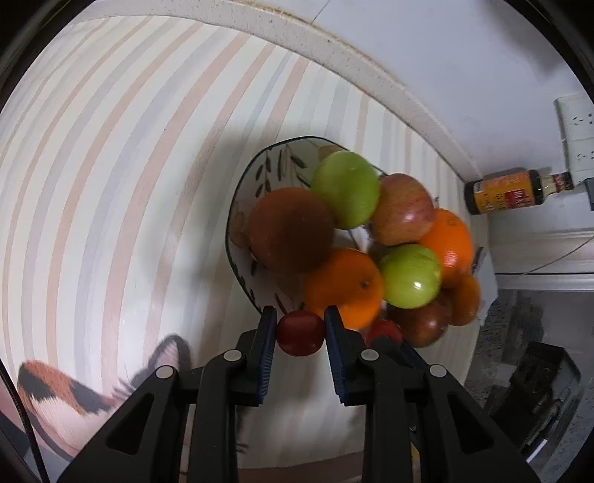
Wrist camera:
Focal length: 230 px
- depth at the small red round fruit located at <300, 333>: 106 mm
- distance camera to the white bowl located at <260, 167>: 151 mm
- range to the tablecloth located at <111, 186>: 124 mm
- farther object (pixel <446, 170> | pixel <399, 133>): Pixel <446, 170>
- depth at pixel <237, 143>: 169 mm
